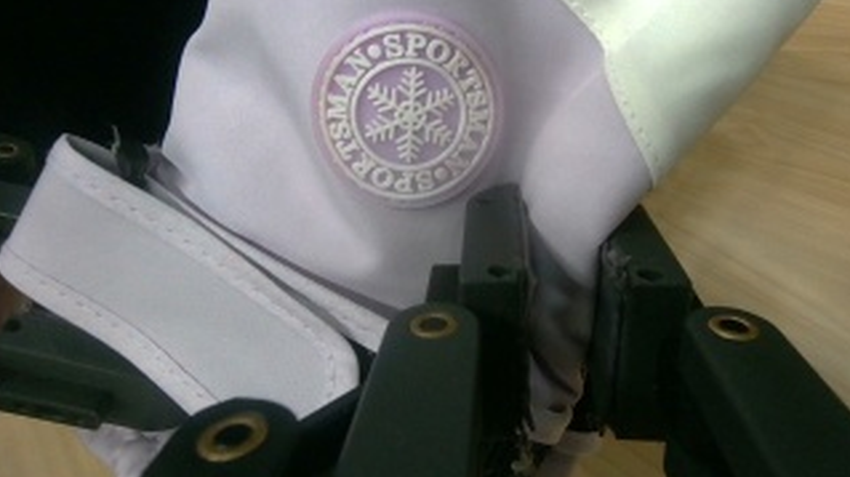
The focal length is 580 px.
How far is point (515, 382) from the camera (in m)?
0.08
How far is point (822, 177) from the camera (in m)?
0.27
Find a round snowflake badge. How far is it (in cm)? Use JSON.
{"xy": [406, 113], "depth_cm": 9.1}
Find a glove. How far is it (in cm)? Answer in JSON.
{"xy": [329, 158], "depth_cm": 9.4}
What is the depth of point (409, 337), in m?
0.07
